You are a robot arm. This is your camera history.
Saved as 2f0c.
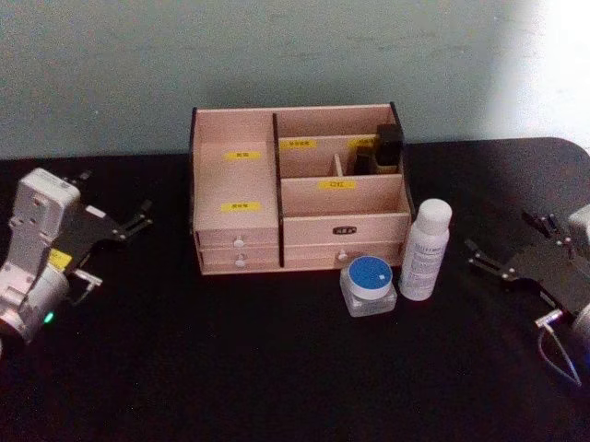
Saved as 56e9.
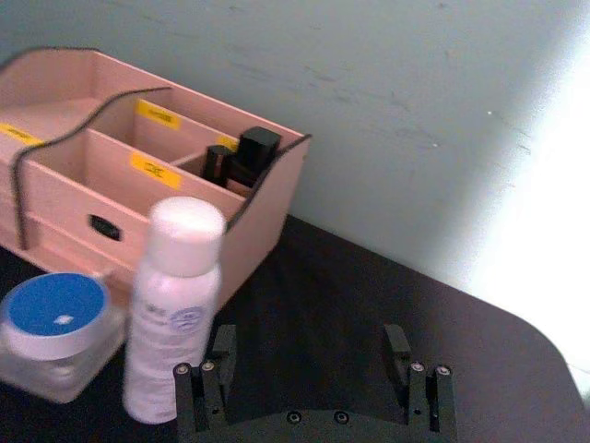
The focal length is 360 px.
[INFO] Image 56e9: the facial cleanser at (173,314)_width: 43mm.
